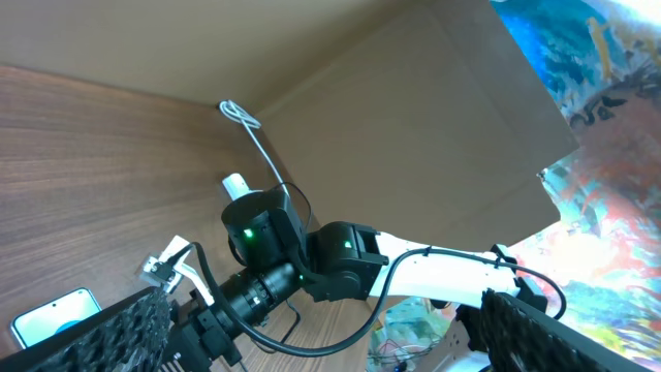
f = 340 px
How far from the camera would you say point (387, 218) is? Approximately 106.7 centimetres.
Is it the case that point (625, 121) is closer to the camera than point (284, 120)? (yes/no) No.
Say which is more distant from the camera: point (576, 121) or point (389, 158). Point (576, 121).
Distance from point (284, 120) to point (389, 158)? Approximately 36.2 centimetres.
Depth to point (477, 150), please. Approximately 99.5 centimetres.
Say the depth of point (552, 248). Approximately 243.3 centimetres.
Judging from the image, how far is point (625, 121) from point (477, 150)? Approximately 210.7 centimetres.
